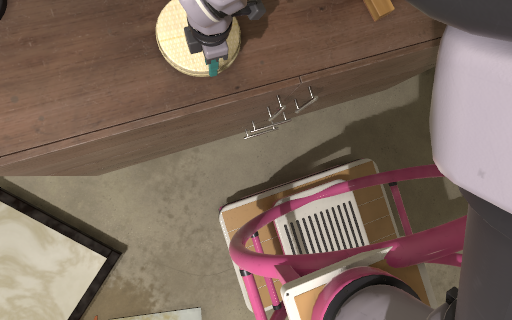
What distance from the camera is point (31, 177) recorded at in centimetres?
128.3

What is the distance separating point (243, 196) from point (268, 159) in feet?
0.76

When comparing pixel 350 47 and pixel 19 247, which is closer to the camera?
pixel 350 47

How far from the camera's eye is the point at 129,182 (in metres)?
1.35

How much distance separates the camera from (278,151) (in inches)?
58.33

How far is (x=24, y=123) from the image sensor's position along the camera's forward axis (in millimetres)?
590

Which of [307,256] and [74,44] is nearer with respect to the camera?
[307,256]

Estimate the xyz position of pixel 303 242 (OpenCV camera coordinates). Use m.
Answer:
(0.202, 0.351, 1.199)

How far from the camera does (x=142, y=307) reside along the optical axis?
133.1 cm

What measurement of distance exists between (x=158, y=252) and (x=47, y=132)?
2.991 ft

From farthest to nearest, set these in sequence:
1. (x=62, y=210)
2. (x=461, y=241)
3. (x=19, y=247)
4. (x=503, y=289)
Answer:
(x=62, y=210) → (x=19, y=247) → (x=461, y=241) → (x=503, y=289)

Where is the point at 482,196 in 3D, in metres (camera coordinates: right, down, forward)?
(0.058, 0.009, 0.072)

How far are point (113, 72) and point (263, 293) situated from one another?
3.453 ft

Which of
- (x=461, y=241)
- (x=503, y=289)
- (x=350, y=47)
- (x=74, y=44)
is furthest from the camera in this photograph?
(x=350, y=47)

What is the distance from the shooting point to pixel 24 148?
0.59 metres

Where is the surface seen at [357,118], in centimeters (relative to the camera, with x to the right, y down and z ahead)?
(56.4, -23.1, 156.7)

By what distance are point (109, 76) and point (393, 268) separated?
2.233 feet

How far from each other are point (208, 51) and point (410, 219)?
156.0 centimetres

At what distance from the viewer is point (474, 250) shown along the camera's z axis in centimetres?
10.9

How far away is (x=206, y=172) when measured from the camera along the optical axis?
141.4 cm

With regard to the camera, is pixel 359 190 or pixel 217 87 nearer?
pixel 217 87

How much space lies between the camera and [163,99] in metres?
0.64

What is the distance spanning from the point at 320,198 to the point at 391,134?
688mm
